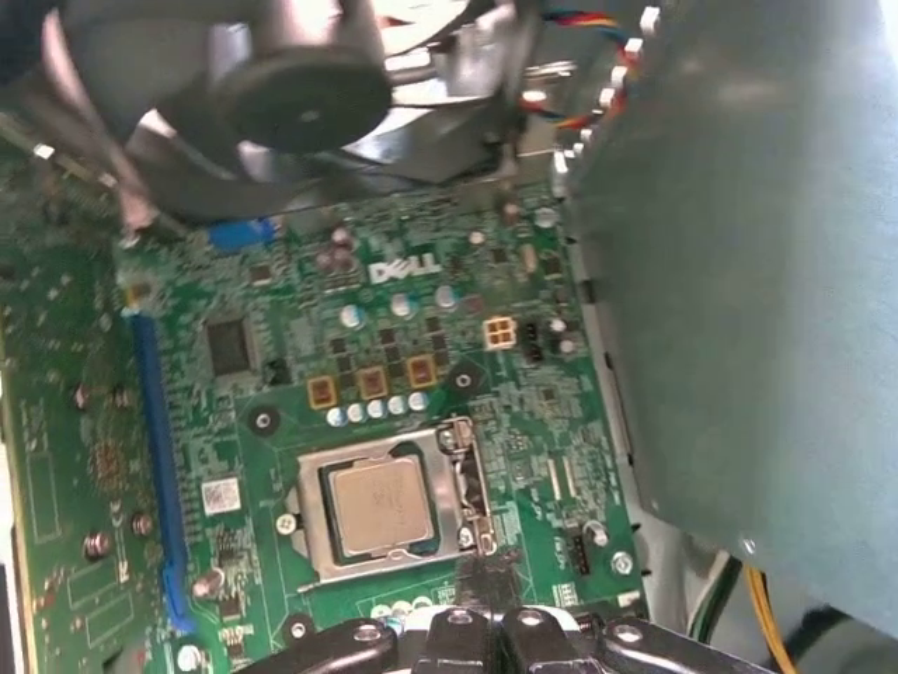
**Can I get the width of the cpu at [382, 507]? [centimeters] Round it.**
Around 3 centimeters across.

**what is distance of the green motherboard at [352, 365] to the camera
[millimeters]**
205 millimeters or so.

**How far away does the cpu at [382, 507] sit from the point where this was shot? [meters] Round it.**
Depth: 0.19 meters.

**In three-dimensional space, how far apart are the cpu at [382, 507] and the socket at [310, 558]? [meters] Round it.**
0.03 meters

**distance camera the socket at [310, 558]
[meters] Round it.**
About 0.20 meters.

